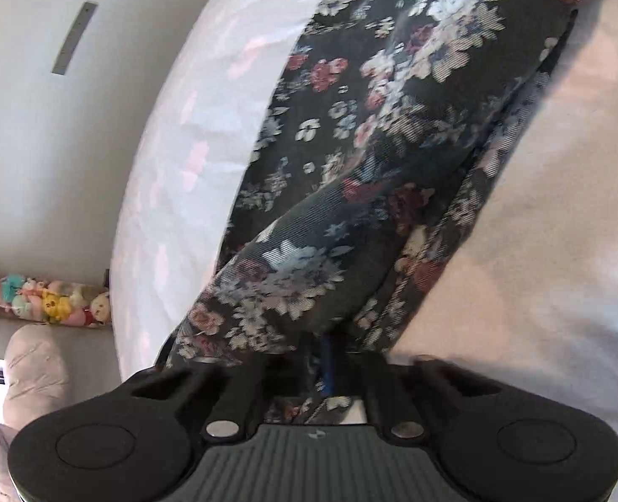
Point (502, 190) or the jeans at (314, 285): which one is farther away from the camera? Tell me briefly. The jeans at (314, 285) lies farther out.
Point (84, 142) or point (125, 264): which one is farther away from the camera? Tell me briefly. Point (84, 142) lies farther out.
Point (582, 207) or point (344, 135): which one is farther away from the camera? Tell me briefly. Point (344, 135) lies farther out.
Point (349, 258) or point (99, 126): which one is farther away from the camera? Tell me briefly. Point (99, 126) lies farther out.
